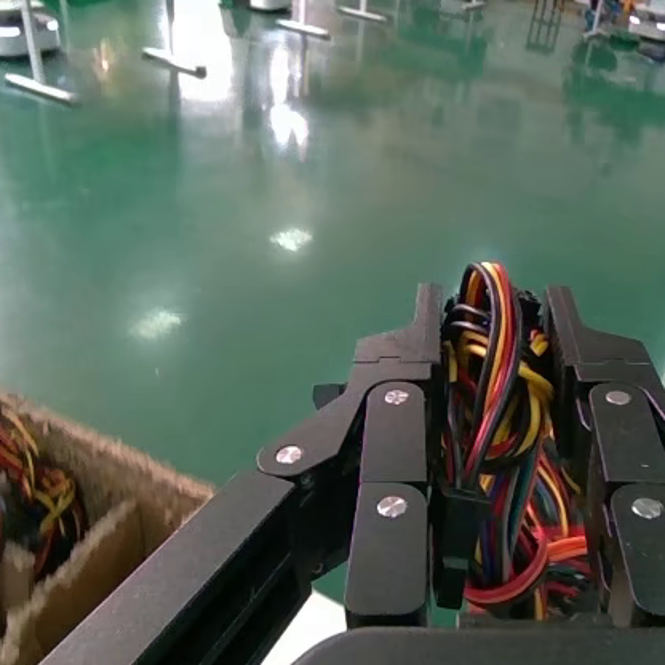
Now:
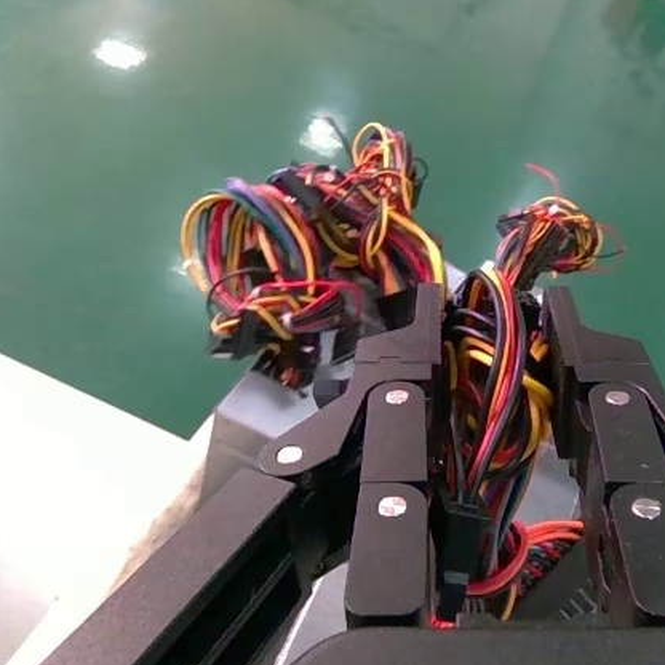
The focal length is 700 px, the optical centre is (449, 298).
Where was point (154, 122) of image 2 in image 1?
[329, 300]
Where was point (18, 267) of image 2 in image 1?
[217, 440]
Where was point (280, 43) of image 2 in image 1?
[435, 219]
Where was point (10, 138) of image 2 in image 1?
[201, 320]
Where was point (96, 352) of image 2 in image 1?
hidden
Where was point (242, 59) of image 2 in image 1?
[402, 237]
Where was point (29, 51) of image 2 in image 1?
[227, 246]
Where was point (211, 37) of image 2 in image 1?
[376, 219]
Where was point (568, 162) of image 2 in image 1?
out of view
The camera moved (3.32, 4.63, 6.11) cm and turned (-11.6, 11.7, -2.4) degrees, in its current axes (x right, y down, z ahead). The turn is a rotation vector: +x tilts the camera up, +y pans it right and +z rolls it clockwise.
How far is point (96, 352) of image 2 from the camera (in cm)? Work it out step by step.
Match in image 1: hidden, so can't triangulate
Estimated depth ≈ 137.4 cm
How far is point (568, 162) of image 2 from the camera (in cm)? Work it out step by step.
Match in image 1: out of view, so can't triangulate
Estimated depth ≈ 237.8 cm
